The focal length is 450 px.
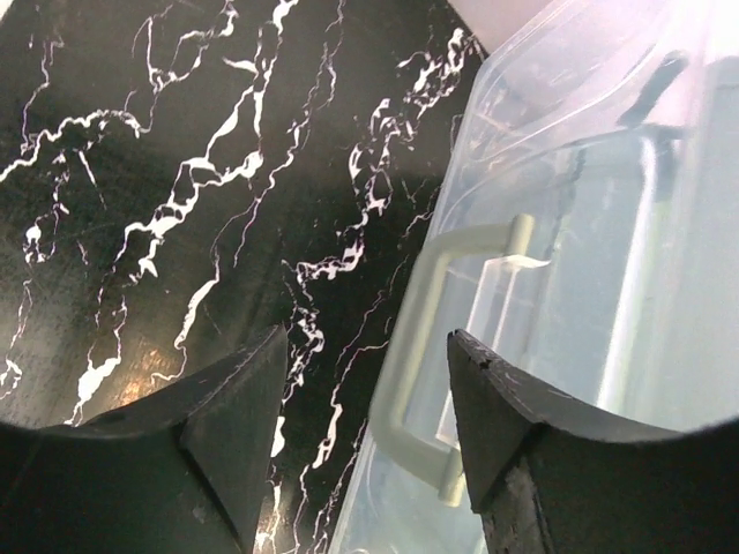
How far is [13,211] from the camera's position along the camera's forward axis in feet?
0.739

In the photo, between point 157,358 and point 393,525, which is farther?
point 393,525

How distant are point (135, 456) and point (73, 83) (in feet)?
0.850

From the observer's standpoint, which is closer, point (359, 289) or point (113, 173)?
point (113, 173)

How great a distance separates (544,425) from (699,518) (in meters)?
0.031

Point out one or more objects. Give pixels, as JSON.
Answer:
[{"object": "lid handle", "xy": [422, 347]}]

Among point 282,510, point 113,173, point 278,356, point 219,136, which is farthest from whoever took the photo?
point 282,510

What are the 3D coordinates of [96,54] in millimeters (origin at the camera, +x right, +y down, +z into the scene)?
(-150, -124, 243)

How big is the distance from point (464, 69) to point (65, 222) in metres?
0.366

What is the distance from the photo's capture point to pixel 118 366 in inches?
10.25

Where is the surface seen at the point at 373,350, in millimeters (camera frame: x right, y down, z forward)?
(2, 59, 383)

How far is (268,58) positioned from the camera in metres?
0.306

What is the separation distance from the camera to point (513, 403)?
85 mm

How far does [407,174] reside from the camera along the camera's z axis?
395 millimetres

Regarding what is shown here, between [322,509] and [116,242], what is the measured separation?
25.4 cm

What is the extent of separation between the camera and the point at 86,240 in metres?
0.246

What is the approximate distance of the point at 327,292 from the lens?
0.350 meters

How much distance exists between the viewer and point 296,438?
340 millimetres
